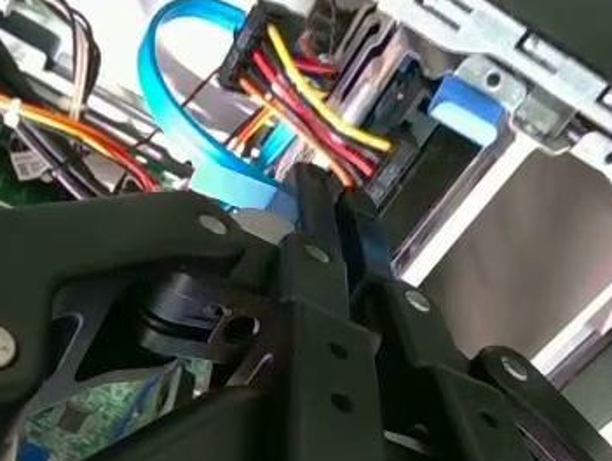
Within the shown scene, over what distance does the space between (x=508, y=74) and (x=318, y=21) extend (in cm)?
13.7

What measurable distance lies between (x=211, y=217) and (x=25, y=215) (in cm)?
3.3

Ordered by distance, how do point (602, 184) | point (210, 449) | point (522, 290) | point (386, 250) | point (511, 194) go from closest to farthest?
point (210, 449) → point (386, 250) → point (602, 184) → point (522, 290) → point (511, 194)

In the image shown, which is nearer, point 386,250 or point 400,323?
point 400,323

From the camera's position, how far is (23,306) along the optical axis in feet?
0.253

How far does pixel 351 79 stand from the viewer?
0.217 meters

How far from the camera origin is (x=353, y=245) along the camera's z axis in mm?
144

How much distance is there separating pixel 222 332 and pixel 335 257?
0.096 ft

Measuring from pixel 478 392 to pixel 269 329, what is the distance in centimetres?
3.2

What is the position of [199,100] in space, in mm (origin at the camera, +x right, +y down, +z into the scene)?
(-51, -62, 332)

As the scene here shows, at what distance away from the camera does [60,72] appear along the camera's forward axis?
1.058 ft

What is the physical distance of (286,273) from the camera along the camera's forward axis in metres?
0.114

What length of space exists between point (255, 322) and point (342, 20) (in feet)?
0.652

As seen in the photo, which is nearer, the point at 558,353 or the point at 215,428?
the point at 215,428

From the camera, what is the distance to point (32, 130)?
0.829 feet

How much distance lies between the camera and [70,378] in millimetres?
98

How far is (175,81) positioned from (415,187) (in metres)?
0.181

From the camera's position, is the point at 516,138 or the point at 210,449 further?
the point at 516,138

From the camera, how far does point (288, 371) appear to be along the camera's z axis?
85 millimetres

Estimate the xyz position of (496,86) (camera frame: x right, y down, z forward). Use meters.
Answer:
(0.044, -0.033, 0.163)

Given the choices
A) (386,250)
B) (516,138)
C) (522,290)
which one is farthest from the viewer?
(522,290)

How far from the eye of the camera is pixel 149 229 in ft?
0.340

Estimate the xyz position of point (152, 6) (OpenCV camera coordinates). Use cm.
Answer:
(-6.9, -10.1, 31.1)
